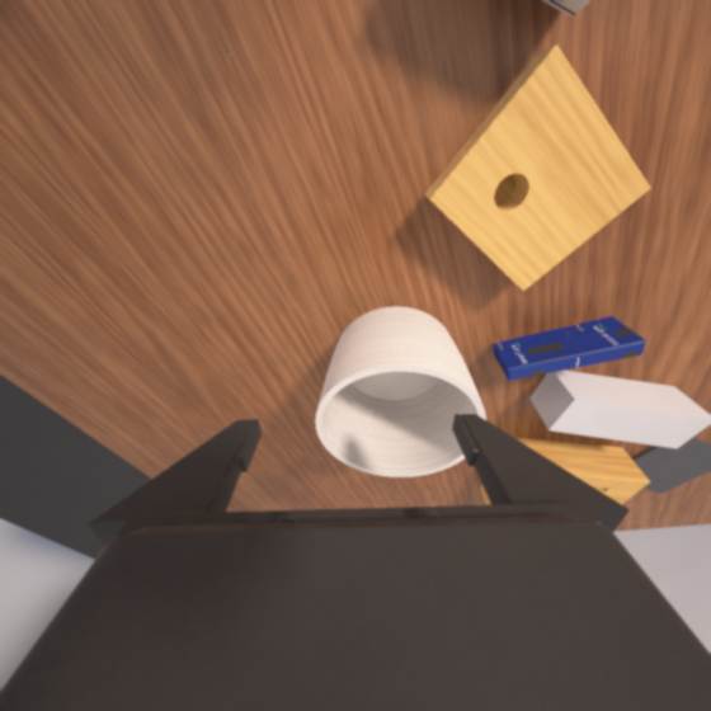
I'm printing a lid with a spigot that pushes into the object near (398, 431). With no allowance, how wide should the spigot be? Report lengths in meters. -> Around 0.093 m
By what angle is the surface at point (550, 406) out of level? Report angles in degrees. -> Around 90°
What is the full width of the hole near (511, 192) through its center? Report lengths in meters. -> Around 0.016 m
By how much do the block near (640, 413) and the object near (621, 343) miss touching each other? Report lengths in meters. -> Around 0.027 m
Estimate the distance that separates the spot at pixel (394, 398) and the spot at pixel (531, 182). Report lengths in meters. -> Around 0.174 m
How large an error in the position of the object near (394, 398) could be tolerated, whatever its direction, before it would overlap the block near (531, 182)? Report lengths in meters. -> Around 0.049 m
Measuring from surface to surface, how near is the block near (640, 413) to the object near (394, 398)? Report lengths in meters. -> Around 0.074 m
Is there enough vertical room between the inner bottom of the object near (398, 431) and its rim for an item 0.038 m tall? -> Yes
